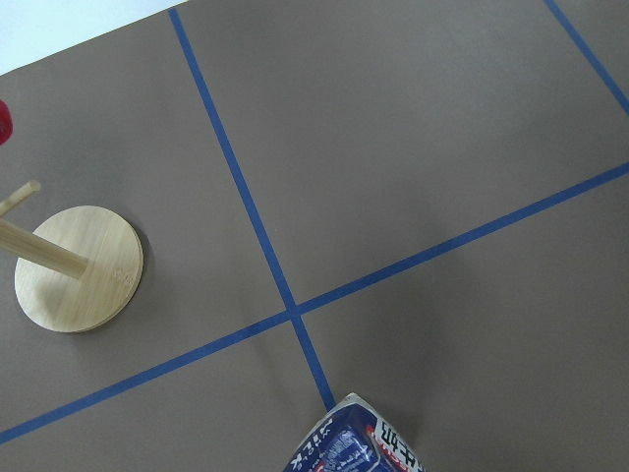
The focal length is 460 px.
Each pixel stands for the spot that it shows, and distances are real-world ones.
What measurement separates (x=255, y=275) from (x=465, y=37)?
34.8cm

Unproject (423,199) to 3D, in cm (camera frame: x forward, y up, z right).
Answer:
(45.5, 3.9, 10.7)

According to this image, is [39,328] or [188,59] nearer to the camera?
[39,328]

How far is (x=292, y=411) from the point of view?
0.41 metres

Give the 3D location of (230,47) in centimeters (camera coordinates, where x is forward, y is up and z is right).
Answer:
(52.4, 21.9, -9.7)

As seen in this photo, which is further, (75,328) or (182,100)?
(182,100)

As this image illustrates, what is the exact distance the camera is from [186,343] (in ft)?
1.41

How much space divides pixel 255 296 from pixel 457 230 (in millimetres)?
205

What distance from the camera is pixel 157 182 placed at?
1.579ft

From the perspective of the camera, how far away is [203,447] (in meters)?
0.40

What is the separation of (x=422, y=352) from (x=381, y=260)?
0.303 ft

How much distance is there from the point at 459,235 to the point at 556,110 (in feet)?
0.57

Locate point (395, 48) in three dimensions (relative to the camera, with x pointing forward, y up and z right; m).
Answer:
(0.508, 0.211, 0.089)

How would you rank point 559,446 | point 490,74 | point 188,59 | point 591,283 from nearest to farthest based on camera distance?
point 559,446, point 591,283, point 490,74, point 188,59

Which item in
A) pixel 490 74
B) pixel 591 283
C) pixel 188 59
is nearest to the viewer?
pixel 591 283

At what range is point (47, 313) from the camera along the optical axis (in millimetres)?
435

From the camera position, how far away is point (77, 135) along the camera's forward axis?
0.51m

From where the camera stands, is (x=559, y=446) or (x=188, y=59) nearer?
(x=559, y=446)

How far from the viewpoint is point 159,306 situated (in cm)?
44.2

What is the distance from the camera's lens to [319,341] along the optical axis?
0.42 m

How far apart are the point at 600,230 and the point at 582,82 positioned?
0.540ft

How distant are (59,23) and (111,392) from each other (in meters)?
0.45

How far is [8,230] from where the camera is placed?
34.6cm
